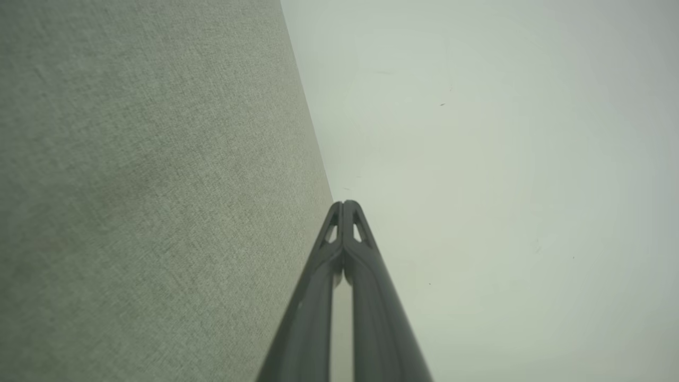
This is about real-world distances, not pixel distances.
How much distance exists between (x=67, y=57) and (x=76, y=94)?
0.018 metres

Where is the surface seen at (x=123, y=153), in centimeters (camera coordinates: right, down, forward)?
(-11.9, -2.6, 13.8)

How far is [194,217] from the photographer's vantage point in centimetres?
17.9

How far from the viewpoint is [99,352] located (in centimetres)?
11.8

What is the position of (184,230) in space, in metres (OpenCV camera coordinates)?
(-0.104, 0.019, 0.171)

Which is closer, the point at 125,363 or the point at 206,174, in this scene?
the point at 125,363

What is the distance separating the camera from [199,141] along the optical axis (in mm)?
185

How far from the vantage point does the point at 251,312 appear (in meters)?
0.225

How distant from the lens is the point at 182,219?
0.558 feet

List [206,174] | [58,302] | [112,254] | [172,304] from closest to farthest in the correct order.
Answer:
[58,302], [112,254], [172,304], [206,174]

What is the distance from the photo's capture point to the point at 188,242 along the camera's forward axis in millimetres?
172

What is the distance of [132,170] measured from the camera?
142 mm

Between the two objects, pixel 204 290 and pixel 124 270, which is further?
pixel 204 290

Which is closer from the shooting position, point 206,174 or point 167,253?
point 167,253

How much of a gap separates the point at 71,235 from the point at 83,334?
4.7 cm

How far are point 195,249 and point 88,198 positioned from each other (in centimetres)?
7.0

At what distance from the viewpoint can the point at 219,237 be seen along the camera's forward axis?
200 millimetres

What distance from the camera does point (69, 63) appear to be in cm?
11.5

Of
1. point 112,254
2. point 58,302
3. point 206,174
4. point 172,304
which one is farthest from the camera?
point 206,174

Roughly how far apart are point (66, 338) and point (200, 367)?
0.282ft

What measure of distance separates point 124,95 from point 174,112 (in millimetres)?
31

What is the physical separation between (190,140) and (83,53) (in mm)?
71

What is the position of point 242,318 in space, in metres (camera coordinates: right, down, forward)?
(-0.081, 0.098, 0.213)
